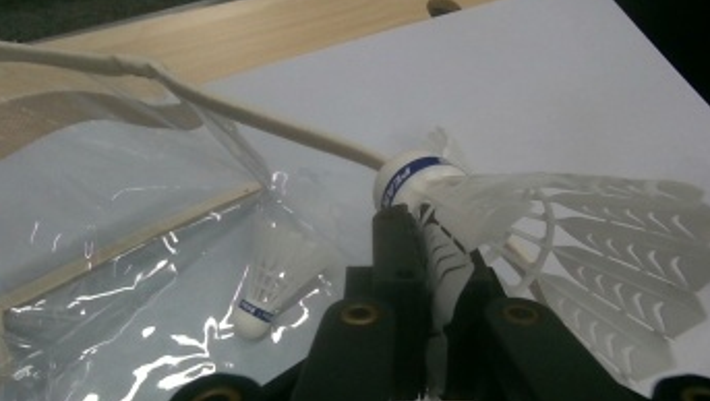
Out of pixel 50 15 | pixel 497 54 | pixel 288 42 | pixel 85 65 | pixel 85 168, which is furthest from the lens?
pixel 50 15

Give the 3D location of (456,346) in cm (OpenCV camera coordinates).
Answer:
(1.7, 2.5, 7.6)

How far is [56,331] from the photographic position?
297mm

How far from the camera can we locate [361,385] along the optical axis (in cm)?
5.6

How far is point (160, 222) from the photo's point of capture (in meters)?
0.341

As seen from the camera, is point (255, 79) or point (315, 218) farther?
point (255, 79)

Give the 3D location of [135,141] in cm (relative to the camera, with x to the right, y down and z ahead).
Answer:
(-17.5, -4.7, 36.6)

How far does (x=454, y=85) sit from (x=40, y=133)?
369mm

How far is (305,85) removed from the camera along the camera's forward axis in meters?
0.427

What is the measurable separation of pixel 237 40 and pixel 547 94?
0.341 m

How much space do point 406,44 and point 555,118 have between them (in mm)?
183

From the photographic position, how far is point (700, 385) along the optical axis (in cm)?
5.6

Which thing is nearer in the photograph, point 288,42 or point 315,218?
point 315,218

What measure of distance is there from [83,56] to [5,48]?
0.116 feet

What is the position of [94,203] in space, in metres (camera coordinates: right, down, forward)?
(-0.194, 0.003, 0.339)

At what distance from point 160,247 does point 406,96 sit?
0.875ft

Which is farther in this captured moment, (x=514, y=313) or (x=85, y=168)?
(x=85, y=168)

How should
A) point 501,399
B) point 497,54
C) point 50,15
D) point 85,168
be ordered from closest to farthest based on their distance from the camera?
point 501,399 → point 85,168 → point 497,54 → point 50,15

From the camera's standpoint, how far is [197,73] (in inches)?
16.74

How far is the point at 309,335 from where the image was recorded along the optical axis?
0.331 meters

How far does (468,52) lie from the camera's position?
1.641ft

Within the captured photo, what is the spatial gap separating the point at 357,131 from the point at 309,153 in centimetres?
5.3

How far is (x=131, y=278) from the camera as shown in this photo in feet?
1.057
